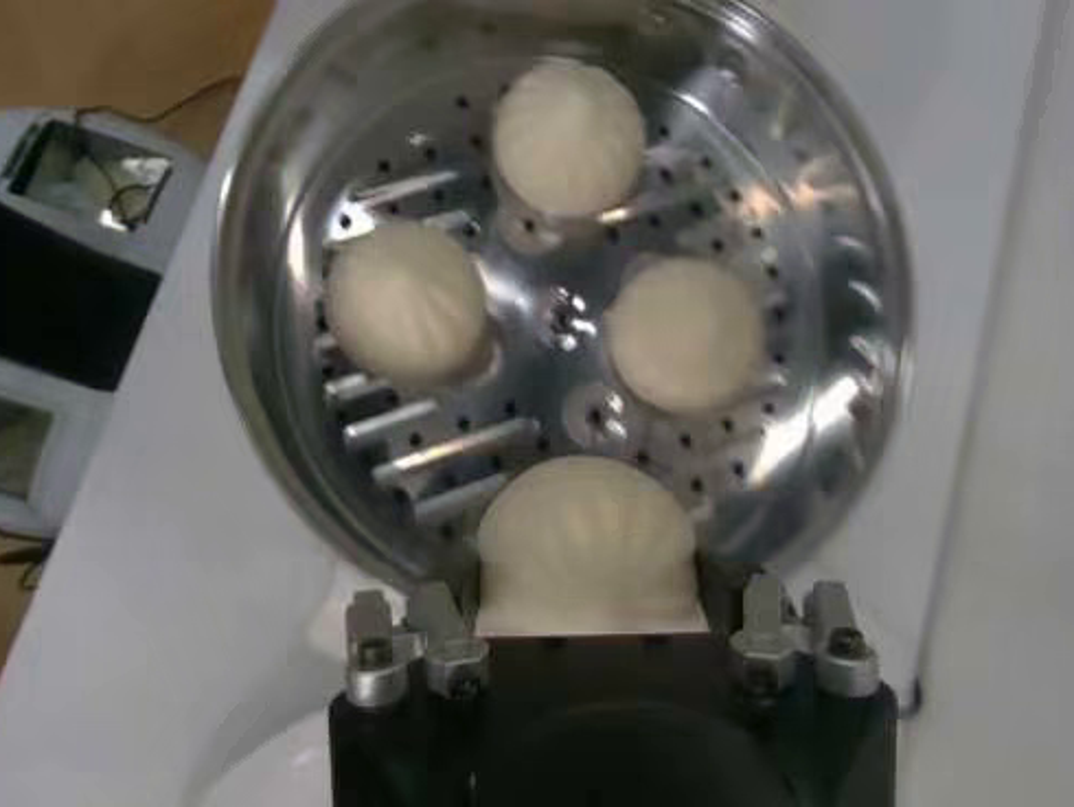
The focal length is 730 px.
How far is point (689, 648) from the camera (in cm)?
16.1
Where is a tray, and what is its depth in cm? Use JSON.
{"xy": [564, 406], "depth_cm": 35.9}
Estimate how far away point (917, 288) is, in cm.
56.6
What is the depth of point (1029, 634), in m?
0.440
